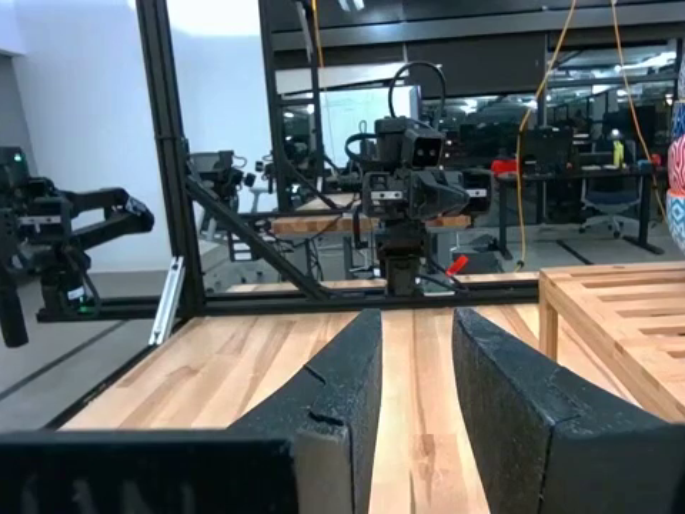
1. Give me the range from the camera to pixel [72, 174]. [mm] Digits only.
4263
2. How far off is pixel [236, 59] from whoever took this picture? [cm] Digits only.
410.4
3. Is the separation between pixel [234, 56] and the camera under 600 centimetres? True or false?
true
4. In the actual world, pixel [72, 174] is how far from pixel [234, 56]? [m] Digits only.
1.768
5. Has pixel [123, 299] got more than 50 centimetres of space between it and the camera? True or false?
true
